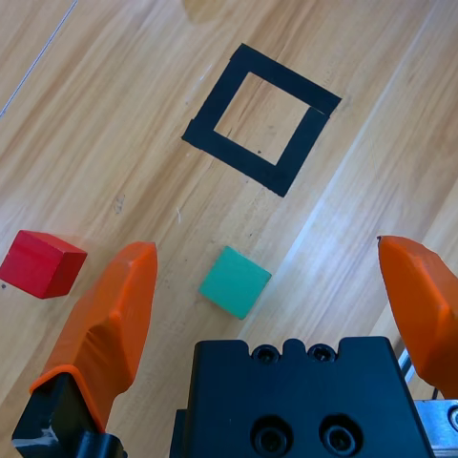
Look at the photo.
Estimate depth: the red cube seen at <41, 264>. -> Approx. 11.0 inches.
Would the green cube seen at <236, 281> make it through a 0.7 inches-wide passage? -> No.
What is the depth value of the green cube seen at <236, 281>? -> Approx. 10.8 inches.
